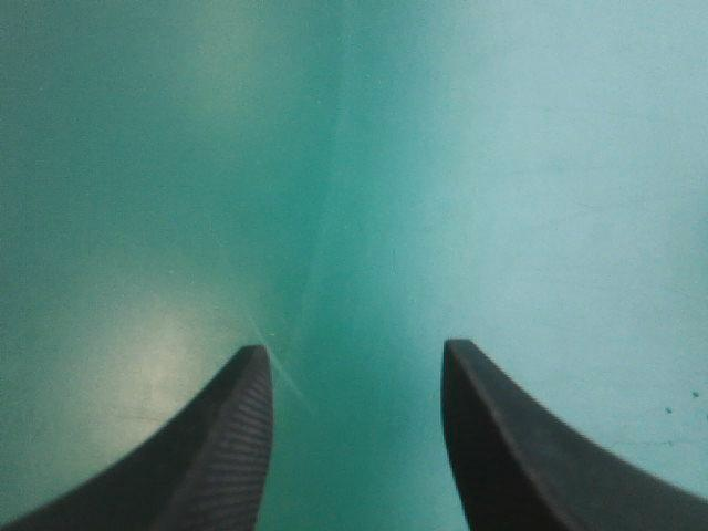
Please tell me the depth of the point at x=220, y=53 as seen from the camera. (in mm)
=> 276 millimetres.
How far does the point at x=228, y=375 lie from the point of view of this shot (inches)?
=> 4.0 inches.
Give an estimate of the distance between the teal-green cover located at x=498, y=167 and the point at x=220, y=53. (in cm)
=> 14.8 centimetres.
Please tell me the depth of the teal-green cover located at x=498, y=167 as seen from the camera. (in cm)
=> 25.6 centimetres.
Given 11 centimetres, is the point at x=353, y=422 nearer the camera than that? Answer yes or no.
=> No.
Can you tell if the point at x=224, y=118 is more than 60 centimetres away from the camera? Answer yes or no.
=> No.
